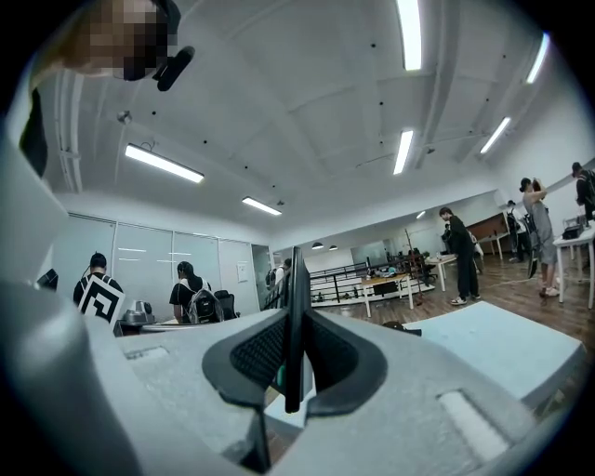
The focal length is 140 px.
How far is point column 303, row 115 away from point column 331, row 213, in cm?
277.0
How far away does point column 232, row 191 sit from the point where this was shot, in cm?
335.7
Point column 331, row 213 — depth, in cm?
419.1
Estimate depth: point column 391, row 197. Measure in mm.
3479
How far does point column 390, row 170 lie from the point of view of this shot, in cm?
337.9
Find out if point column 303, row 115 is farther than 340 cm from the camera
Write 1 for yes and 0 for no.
0
